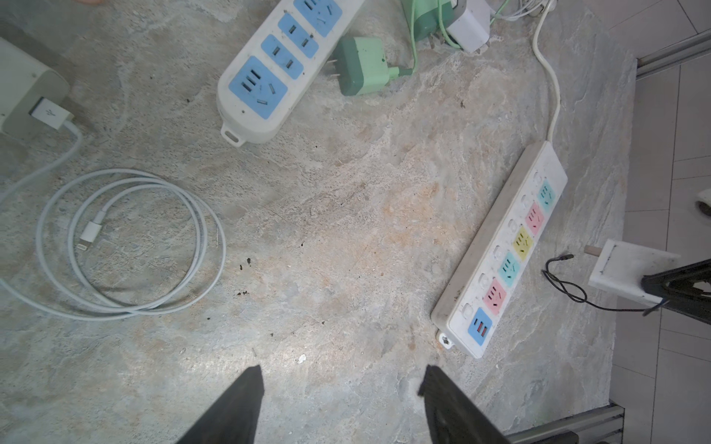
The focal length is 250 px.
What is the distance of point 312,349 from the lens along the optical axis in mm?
243

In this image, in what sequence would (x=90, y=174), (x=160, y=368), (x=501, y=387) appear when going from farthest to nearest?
(x=501, y=387)
(x=160, y=368)
(x=90, y=174)

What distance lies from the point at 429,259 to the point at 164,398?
281 mm

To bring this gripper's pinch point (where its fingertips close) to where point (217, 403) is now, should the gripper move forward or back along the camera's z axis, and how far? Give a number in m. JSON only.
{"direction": "back", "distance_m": 0.023}

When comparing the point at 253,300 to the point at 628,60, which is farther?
the point at 628,60

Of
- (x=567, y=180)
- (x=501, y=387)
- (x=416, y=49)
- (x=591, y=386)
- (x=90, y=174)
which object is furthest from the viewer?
(x=591, y=386)

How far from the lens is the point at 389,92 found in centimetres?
27.5

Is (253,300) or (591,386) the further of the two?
(591,386)

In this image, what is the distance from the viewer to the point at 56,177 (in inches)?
6.56

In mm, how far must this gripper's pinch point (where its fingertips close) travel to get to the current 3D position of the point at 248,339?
154

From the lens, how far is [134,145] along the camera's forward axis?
0.184 m

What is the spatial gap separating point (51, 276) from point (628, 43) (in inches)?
37.42

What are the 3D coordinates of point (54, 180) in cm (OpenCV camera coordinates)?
(-19.5, -3.4, 16.7)

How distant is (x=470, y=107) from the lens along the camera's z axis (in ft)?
1.077

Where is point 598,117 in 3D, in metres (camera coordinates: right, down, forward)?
(0.482, -0.205, 0.473)

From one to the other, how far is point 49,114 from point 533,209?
493 mm

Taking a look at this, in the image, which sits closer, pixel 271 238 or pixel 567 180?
pixel 271 238

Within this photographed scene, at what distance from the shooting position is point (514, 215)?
0.335 m

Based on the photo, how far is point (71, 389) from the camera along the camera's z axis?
0.171 meters

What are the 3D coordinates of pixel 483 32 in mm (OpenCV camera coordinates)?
(161, -219, 290)

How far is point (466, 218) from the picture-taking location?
329 mm

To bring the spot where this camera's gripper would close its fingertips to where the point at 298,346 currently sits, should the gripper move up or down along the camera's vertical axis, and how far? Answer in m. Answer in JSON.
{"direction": "down", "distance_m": 0.051}

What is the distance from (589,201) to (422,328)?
0.429 meters

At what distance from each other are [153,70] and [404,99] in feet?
0.769

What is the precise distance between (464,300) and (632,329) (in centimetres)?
54.4

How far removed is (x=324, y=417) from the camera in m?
0.249

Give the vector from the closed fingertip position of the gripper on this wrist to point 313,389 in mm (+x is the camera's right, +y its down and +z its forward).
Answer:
(-31, 94, 148)
